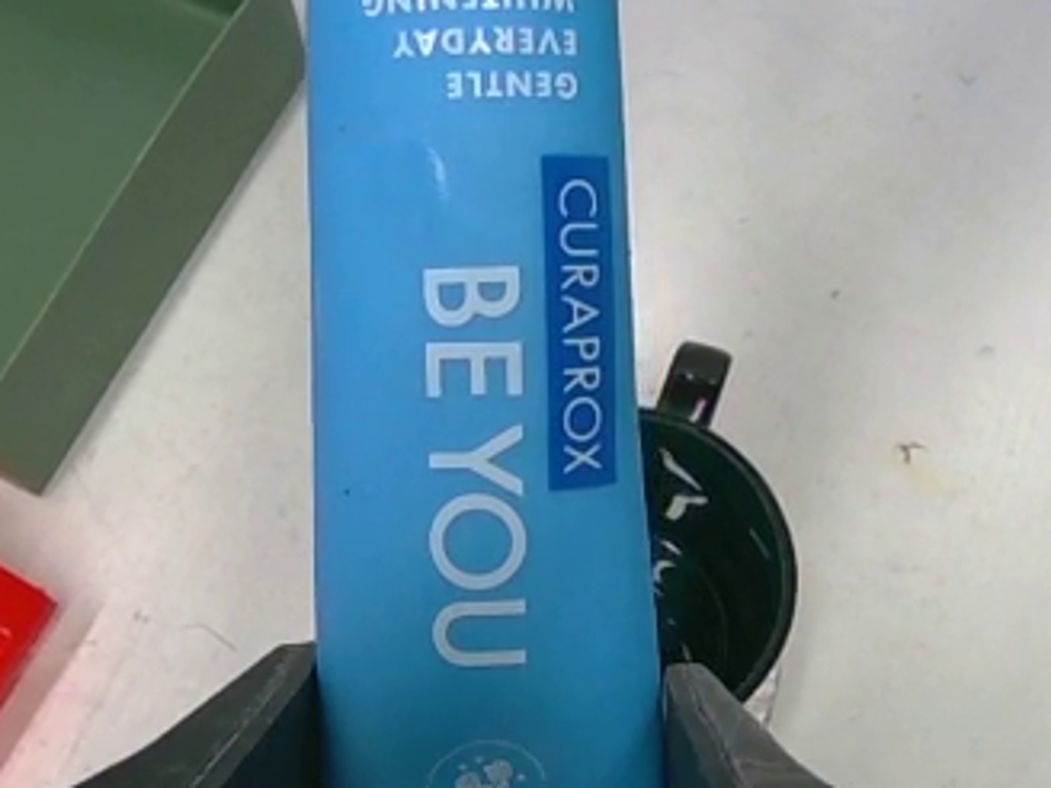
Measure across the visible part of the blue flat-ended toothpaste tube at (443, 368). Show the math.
True size ≈ 3.2 cm
Edges: (315, 369), (632, 368)
Size in pixels = sqrt((632 - 315)^2 + (369 - 368)^2) = 317 px
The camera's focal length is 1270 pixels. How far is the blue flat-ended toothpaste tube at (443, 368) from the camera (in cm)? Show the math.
Distance from the camera = focal length * true size / size in pixels = 1270 * 3.2 / 317 = 12.8 cm
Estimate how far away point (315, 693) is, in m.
0.136
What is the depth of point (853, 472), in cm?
40.9
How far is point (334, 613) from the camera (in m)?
0.130
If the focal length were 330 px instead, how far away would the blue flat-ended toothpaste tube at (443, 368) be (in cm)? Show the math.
Distance from the camera = focal length * true size / size in pixels = 330 * 3.2 / 317 = 3.3 cm
